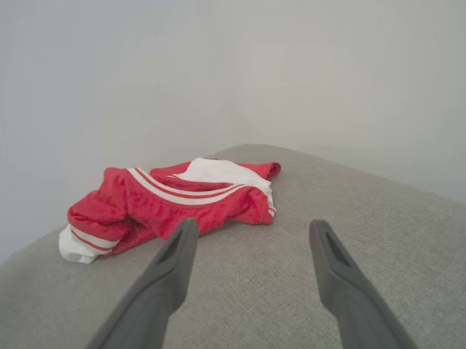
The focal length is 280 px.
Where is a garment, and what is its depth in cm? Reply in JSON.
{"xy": [159, 201], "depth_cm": 30.6}
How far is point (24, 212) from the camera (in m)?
0.760
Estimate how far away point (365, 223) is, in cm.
28.9
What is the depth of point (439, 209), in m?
0.296
